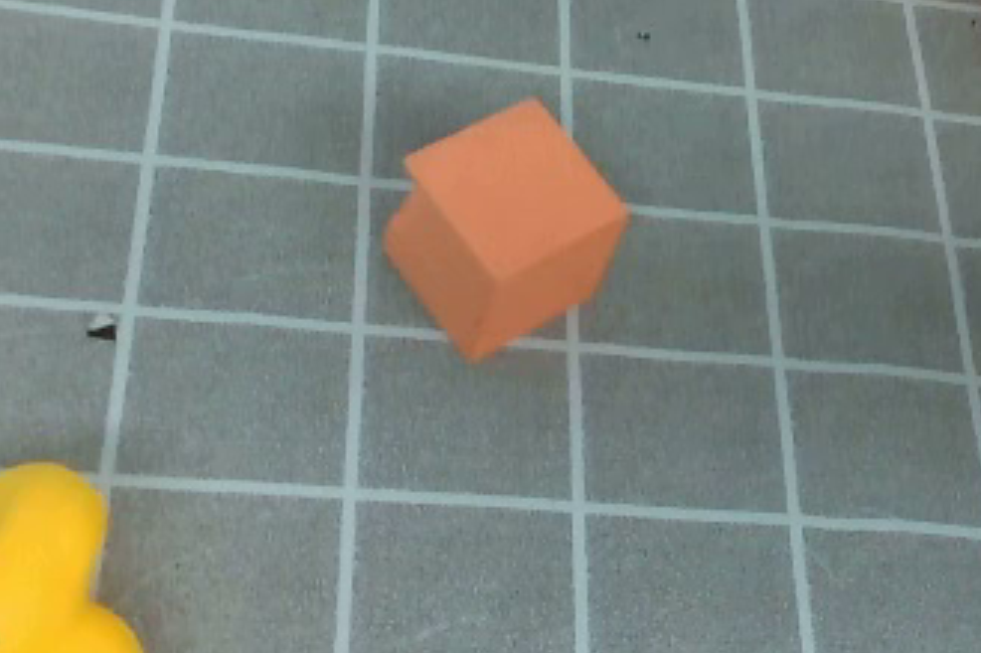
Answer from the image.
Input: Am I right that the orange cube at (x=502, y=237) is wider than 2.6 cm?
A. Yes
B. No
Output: A.
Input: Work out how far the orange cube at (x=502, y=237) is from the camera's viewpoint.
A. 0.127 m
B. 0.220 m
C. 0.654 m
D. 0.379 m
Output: D.
